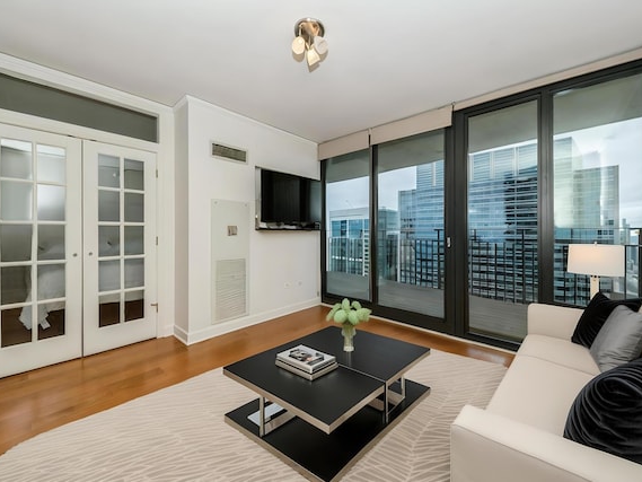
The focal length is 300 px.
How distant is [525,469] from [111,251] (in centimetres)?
338

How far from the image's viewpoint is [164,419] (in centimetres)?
183

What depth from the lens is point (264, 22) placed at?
6.58 ft

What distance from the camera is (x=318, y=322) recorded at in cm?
387

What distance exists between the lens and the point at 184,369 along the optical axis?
252cm

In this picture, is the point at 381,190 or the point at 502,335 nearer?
the point at 502,335

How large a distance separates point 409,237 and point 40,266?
381 cm

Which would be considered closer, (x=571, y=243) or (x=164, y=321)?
(x=571, y=243)

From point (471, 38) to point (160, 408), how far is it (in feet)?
11.1

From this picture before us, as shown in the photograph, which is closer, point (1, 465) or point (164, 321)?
point (1, 465)

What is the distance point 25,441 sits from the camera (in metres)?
1.62

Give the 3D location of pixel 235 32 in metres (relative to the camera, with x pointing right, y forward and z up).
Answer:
(-0.61, 2.10, 1.48)

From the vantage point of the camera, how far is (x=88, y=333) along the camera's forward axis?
8.98 ft

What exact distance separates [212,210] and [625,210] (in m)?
3.77

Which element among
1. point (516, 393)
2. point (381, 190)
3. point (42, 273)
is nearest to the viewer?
point (516, 393)

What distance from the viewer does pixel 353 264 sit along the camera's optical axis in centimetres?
450

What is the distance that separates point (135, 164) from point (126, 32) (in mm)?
1304

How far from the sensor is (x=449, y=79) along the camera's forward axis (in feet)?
9.16

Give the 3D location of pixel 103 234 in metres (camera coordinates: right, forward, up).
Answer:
(-2.13, 2.83, 0.07)

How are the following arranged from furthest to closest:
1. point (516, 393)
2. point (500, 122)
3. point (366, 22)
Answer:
point (500, 122) > point (366, 22) > point (516, 393)

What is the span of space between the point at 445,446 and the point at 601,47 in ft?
10.2

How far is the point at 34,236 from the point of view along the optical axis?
2458 mm

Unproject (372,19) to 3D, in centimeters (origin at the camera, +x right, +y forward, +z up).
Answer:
(34, 200, 147)
